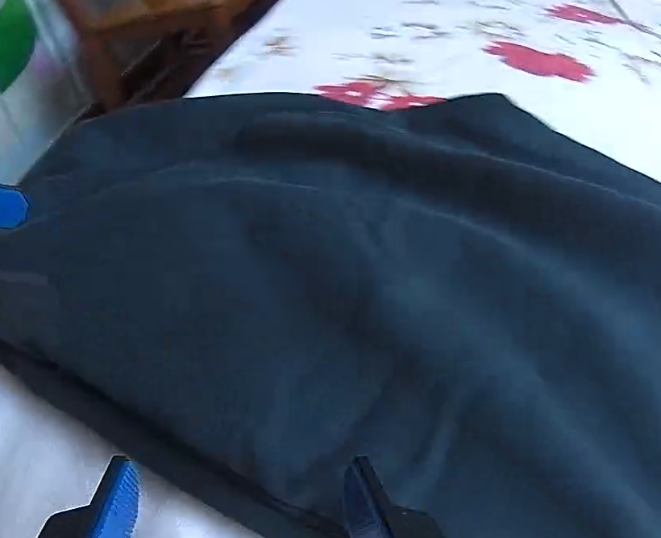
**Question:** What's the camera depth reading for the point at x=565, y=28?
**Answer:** 19.0 inches

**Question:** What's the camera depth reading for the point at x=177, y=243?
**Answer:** 8.7 inches

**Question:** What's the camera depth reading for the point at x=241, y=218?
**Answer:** 9.0 inches

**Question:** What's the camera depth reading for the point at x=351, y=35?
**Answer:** 18.3 inches

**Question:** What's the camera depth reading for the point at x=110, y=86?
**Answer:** 40.1 inches

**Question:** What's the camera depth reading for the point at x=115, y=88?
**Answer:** 40.9 inches

